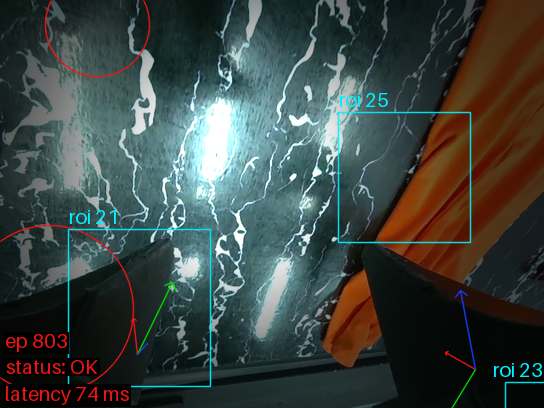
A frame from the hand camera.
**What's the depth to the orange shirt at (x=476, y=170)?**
30.6cm.

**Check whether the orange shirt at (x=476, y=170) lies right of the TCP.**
Yes.

